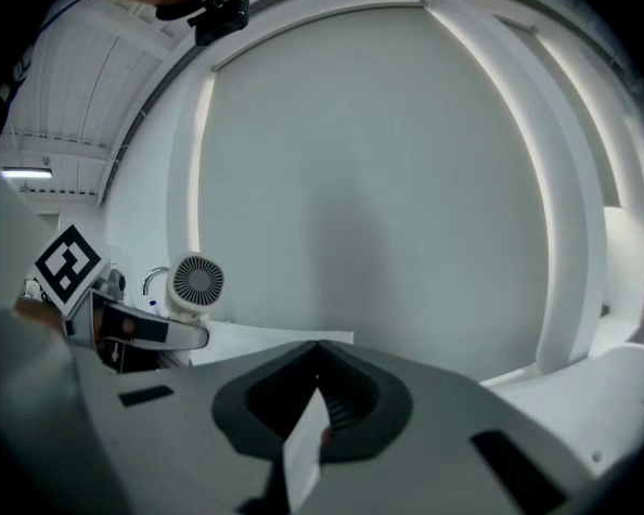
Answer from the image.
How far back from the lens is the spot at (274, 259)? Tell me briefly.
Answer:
It's about 576 millimetres away.
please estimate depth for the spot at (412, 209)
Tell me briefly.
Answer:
About 439 millimetres from the camera.
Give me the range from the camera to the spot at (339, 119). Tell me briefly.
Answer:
472 millimetres from the camera.
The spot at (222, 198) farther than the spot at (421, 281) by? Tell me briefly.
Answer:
189 millimetres farther.
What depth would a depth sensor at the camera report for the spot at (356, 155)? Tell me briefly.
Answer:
That's 470 millimetres.
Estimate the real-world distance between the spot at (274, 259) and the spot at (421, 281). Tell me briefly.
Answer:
My estimate is 489 millimetres.
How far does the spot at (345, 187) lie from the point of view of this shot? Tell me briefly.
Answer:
That's 489 millimetres.
